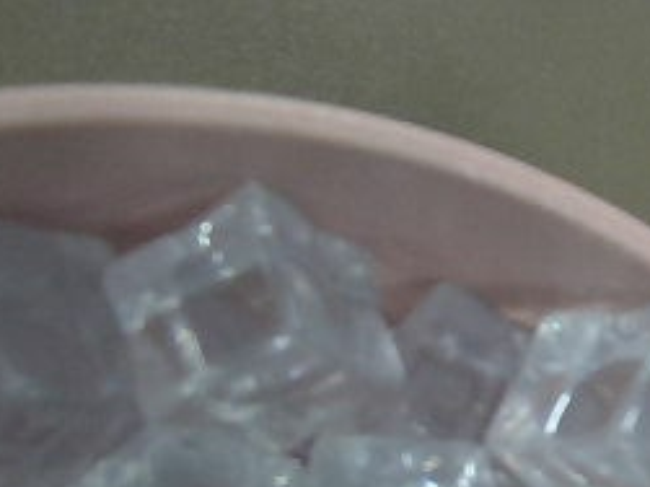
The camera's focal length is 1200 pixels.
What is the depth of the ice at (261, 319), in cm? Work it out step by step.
Actual size ≈ 2.8 cm
Endpoints: (132, 359), (373, 285)
Size in pixels = √((373 - 132)² + (359 - 285)²) = 252 px
Depth = focal length × actual size / size in pixels = 1200 × 2.8 / 252 = 13.3 cm
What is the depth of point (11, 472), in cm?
13.2
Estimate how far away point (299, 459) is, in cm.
14.0
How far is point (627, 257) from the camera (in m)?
0.124
